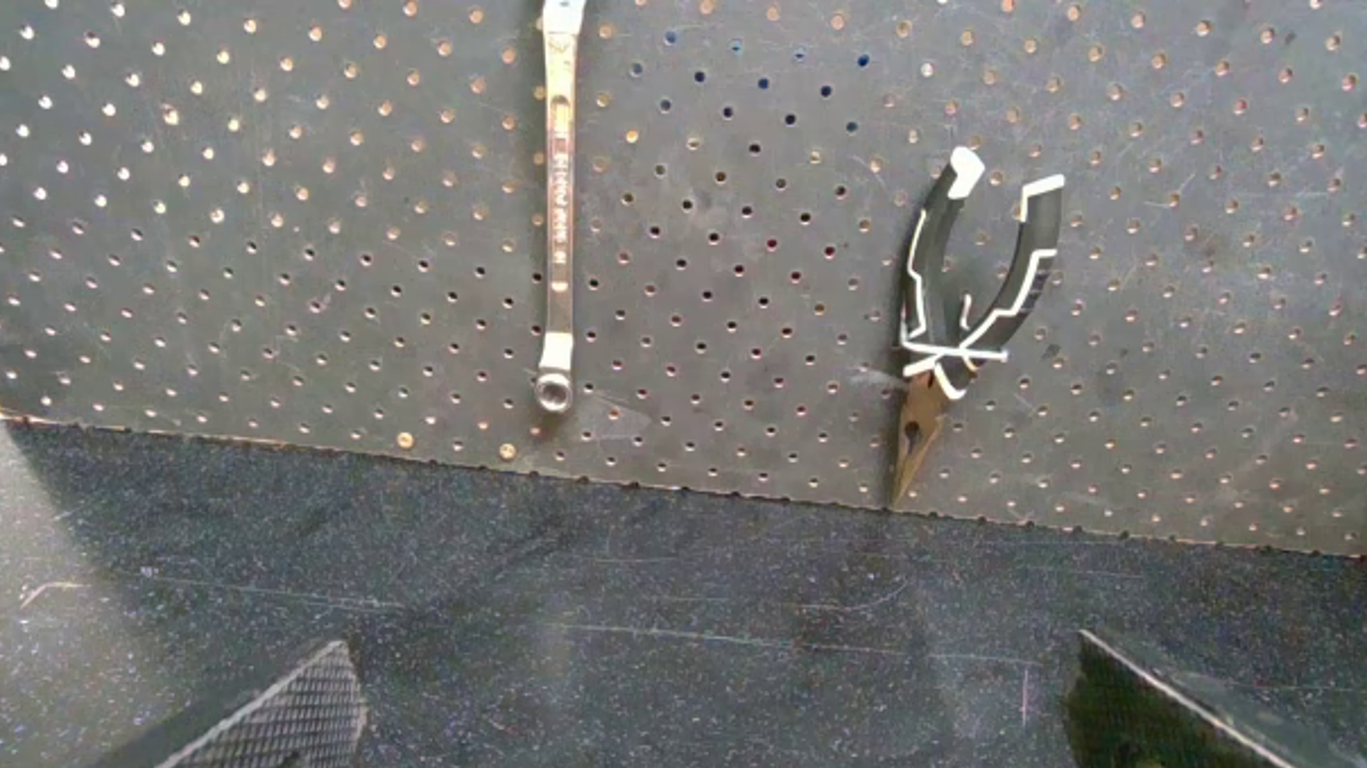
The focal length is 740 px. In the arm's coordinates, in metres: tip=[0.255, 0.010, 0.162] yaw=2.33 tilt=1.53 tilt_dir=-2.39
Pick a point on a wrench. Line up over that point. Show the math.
Wrench: at (564, 100)
Spot straight below the gripper: below the image
Error right in the image ≈ -0.072 m
Error up in the image ≈ 0.245 m
Image right, in the arm's axes = (cos(yaw), sin(yaw)) = (cos(2.33), sin(2.33)) = (-0.688, 0.725)
Image up, in the arm's axes = (-sin(yaw), cos(yaw)) = (-0.725, -0.688)
Move = error right × image right + error up × image up = -0.072 × (-0.688, 0.725) + 0.245 × (-0.725, -0.688) = (-0.128, -0.221) m
Target = tip + move = (0.255, 0.010) + (-0.128, -0.221) = (0.127, -0.211) m
Length of the move = √((-0.128)² + (-0.221)²) = 0.255 m
Lined up already (within 0.02 m)? 0.255 ≥ 0.02, so no
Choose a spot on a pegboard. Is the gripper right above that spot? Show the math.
Pegboard: at (263, 171)
Spot straight below the gripper: below the image
Error right in the image ≈ -0.204 m
Error up in the image ≈ 0.249 m
Image right, in the arm's axes = (cos(yaw), sin(yaw)) = (cos(2.33), sin(2.33)) = (-0.688, 0.725)
Image up, in the arm's axes = (-sin(yaw), cos(yaw)) = (-0.725, -0.688)
Move = error right × image right + error up × image up = -0.204 × (-0.688, 0.725) + 0.249 × (-0.725, -0.688) = (-0.040, -0.319) m
Target = tip + move = (0.255, 0.010) + (-0.040, -0.319) = (0.215, -0.309) m
Length of the move = √((-0.040)² + (-0.319)²) = 0.321 m
Lined up (within 0.02 m)? 0.321 ≥ 0.02, so no
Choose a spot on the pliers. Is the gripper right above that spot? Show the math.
Pliers: at (947, 340)
Spot straight below the gripper: below the image
Error right in the image ≈ 0.103 m
Error up in the image ≈ 0.238 m
Image right, in the arm's axes = (cos(yaw), sin(yaw)) = (cos(2.33), sin(2.33)) = (-0.688, 0.725)
Image up, in the arm's axes = (-sin(yaw), cos(yaw)) = (-0.725, -0.688)
Move = error right × image right + error up × image up = 0.103 × (-0.688, 0.725) + 0.238 × (-0.725, -0.688) = (-0.243, -0.089) m
Target = tip + move = (0.255, 0.010) + (-0.243, -0.089) = (0.012, -0.079) m
Length of the move = √((-0.243)² + (-0.089)²) = 0.259 m
Lined up (within 0.02 m)? 0.259 ≥ 0.02, so no
